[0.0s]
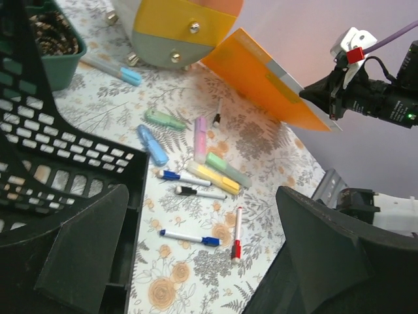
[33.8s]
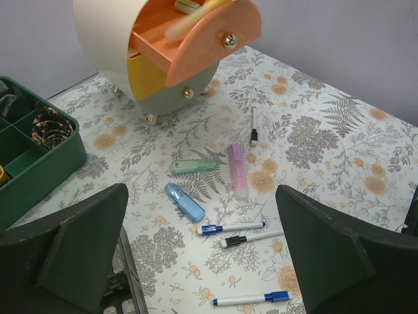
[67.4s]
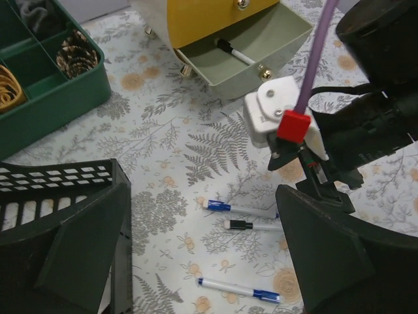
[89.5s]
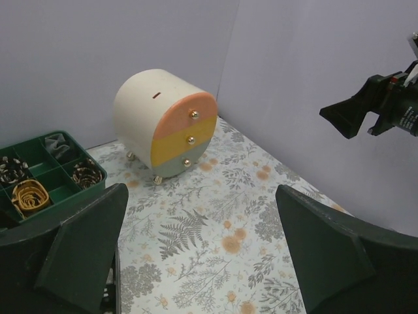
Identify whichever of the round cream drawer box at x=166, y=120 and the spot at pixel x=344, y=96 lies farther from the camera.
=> spot at pixel x=344, y=96
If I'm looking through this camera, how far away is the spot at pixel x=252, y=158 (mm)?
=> 866
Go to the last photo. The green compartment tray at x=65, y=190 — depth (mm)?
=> 626
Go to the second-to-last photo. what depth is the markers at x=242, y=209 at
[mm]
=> 371
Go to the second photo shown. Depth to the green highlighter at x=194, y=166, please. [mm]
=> 469
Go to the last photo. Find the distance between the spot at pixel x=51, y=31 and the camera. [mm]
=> 541
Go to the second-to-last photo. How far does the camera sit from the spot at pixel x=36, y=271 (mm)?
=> 71
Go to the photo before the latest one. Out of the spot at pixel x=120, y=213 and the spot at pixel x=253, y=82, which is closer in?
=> spot at pixel x=120, y=213
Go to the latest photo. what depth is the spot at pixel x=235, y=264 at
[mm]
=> 568
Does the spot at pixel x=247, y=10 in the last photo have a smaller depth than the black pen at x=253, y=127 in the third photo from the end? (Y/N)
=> N.
